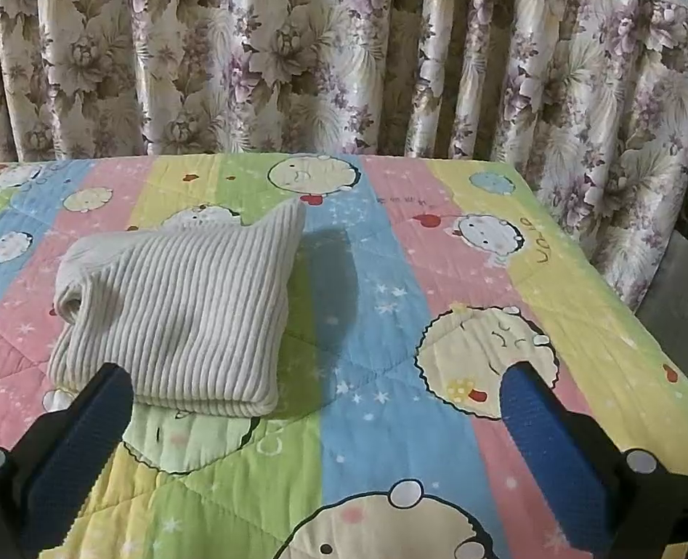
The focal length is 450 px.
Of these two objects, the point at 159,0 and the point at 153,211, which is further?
the point at 159,0

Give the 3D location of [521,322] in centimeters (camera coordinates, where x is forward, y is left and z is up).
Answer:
(43.6, -18.3, -4.6)

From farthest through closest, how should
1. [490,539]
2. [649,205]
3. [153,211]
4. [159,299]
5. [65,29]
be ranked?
1. [649,205]
2. [65,29]
3. [153,211]
4. [159,299]
5. [490,539]

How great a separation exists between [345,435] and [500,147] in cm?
77.7

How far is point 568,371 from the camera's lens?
37.9 centimetres

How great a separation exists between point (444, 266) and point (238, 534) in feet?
1.193

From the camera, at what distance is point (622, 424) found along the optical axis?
32.7 cm

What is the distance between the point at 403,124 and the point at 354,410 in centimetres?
74.7

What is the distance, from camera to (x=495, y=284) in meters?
0.485

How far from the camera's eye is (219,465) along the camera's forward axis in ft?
0.936

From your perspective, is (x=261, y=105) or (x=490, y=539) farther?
(x=261, y=105)

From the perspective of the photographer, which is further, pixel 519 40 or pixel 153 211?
pixel 519 40

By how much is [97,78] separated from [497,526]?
1.028 meters

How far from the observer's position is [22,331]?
0.354 m

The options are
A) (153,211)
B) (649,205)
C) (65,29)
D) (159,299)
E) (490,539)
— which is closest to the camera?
(490,539)

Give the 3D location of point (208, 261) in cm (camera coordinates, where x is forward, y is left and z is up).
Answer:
(35.6, 11.0, 1.4)

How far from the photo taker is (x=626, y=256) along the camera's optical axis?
0.921m

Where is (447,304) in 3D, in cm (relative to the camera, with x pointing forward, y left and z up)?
(45.2, -10.6, -2.6)

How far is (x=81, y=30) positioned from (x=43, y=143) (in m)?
0.301

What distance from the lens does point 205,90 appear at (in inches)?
35.10

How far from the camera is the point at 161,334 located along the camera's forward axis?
0.995 ft

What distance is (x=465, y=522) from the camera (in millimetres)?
262

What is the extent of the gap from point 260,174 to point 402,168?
0.773ft
